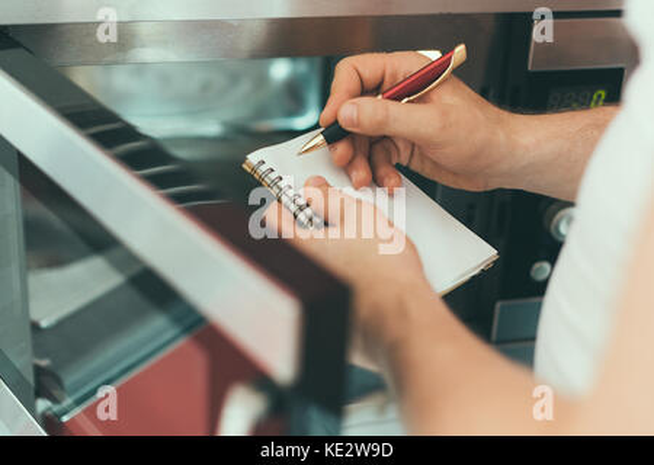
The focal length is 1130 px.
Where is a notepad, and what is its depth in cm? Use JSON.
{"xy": [419, 217], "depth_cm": 63.9}
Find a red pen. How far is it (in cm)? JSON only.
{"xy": [400, 93], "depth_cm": 66.4}
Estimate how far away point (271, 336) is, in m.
0.39
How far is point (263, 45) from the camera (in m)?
0.68
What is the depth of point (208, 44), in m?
0.66
